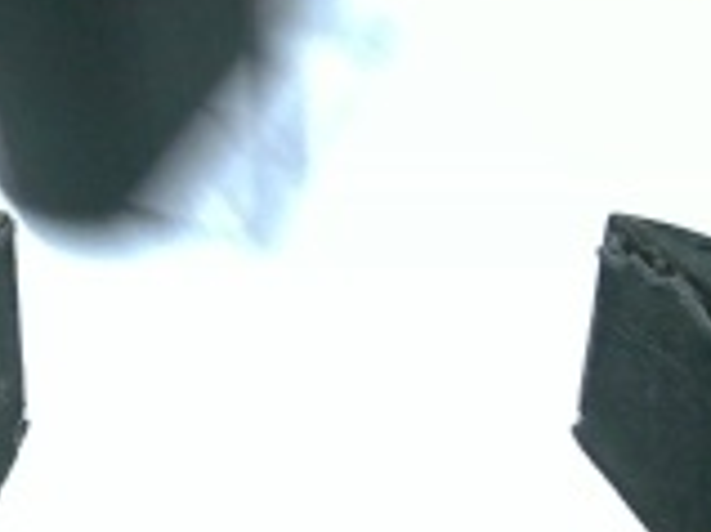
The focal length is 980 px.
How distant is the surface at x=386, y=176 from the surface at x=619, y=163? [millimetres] 62 millimetres
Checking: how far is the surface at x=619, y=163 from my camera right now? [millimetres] 268 millimetres
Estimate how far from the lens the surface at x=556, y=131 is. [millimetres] 277 millimetres
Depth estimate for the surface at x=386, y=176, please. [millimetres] 261 millimetres
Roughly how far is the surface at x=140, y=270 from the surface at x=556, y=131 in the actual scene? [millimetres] 122 millimetres
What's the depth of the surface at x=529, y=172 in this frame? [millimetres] 264 millimetres
